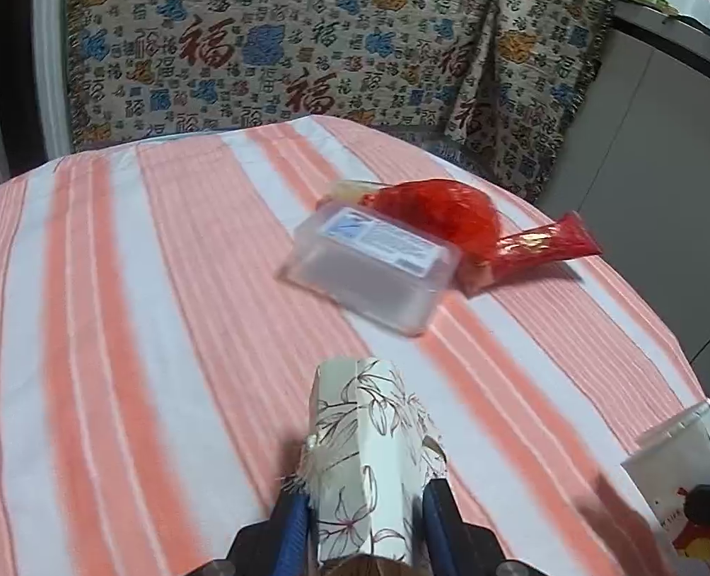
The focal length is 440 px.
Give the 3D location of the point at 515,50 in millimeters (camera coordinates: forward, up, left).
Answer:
(909, 608, -380)

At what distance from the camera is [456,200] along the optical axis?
26.1cm

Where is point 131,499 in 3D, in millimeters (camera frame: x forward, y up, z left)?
(143, -81, 92)

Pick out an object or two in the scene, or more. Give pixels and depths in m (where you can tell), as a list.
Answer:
- red plastic bag (435, 214): 0.263 m
- red wrapper (542, 249): 0.288 m
- paper cup (687, 472): 0.130 m
- striped tablecloth (54, 345): 0.192 m
- flattened floral paper box (368, 486): 0.096 m
- clear plastic container (368, 267)

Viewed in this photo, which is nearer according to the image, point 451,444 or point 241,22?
point 451,444

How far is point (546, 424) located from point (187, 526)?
0.603ft

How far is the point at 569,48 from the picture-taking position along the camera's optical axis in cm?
79.2

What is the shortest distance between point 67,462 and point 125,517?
3.9 centimetres

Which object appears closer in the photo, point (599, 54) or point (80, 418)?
point (80, 418)

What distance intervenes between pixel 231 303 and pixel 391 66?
3.125 ft

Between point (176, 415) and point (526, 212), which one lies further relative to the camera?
point (526, 212)

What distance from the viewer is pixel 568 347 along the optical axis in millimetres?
258

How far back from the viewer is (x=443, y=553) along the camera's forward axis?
0.074 m

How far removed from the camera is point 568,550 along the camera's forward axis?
0.506 ft

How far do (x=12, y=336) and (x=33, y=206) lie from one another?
0.500 ft

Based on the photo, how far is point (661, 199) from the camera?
694 millimetres

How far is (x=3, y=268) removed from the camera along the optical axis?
0.742ft

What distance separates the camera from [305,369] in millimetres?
209
